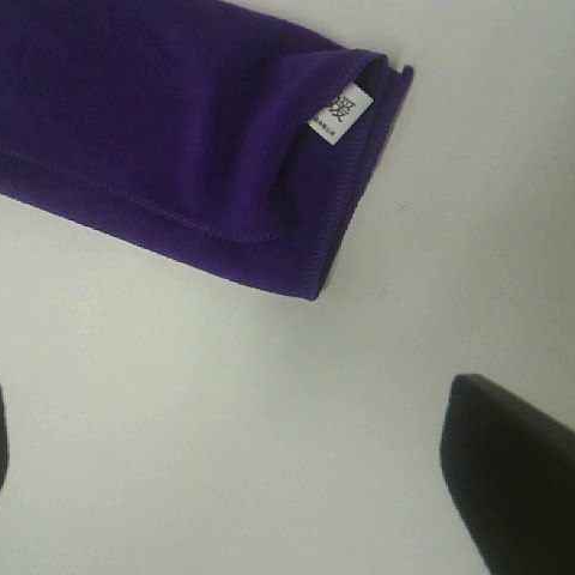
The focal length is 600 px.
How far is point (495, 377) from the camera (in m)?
0.274
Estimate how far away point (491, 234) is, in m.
0.270
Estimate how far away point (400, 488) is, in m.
0.283
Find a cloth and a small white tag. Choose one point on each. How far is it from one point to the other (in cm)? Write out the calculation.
Cloth: pixel (145, 120), depth ~ 28.0 cm
Small white tag: pixel (332, 122), depth ~ 27.2 cm
Offset across the image ~ 8.6 cm
Depth offset = 28.0 - 27.2 = 0.8 cm
Total distance = sqrt(offset across the image**2 + depth offset**2) = sqrt(8.6**2 + 0.8**2) = 8.6 cm
